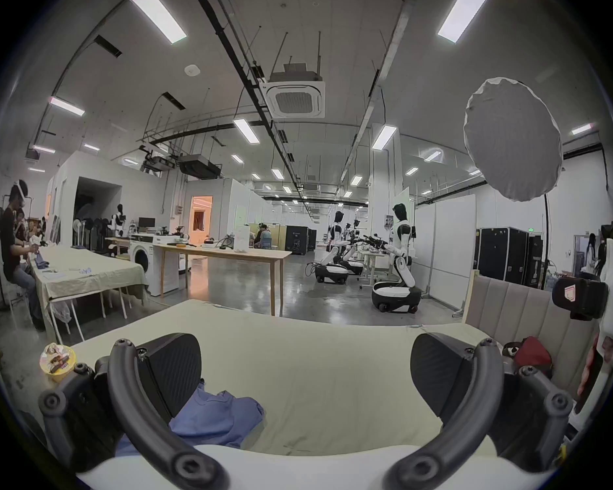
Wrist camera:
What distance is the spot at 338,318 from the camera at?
~2.20 meters
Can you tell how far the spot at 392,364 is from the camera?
~0.63 meters
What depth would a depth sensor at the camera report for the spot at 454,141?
~4.86 meters
